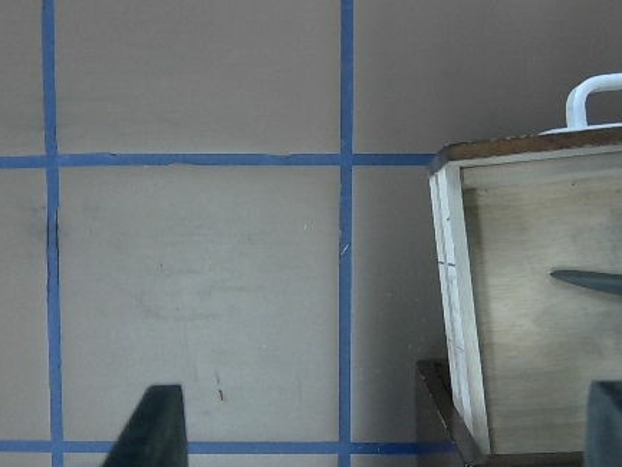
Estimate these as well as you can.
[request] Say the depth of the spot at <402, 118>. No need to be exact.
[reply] 536 millimetres
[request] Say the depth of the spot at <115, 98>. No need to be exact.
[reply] 545 millimetres
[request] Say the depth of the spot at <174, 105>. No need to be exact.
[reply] 543 millimetres
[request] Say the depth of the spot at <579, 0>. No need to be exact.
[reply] 524 millimetres
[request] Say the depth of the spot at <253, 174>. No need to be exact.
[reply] 544 millimetres
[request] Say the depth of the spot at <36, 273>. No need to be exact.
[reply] 557 millimetres
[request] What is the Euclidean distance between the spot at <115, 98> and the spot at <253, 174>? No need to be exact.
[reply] 126 millimetres
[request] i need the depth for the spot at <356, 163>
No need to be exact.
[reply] 540 millimetres
